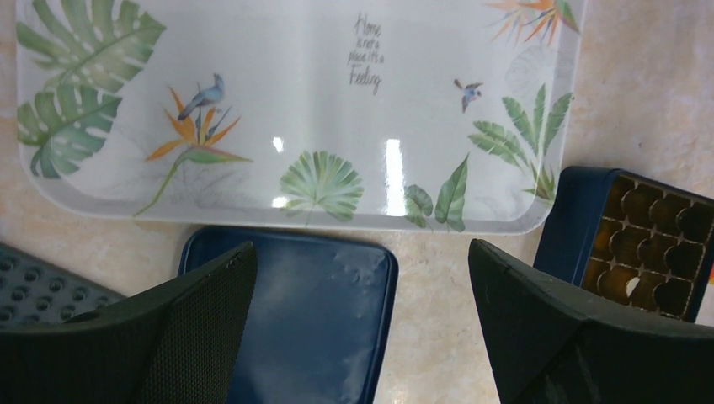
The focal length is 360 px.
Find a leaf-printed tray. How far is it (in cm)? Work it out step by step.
Location: (363, 114)
Endpoints: (18, 116), (567, 116)
Size in pixels = 567 − 18 = 549 px
Real size ≈ 45.4 cm
Depth = focal length × real size / size in pixels = 360 × 45.4 / 549 = 29.8 cm
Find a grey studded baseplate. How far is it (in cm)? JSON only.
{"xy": [48, 295], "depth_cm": 26.2}
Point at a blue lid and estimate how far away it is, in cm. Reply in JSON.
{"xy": [313, 342], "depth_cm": 33.6}
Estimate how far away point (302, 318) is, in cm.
32.9
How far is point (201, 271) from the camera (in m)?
0.107
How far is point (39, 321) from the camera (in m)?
0.262
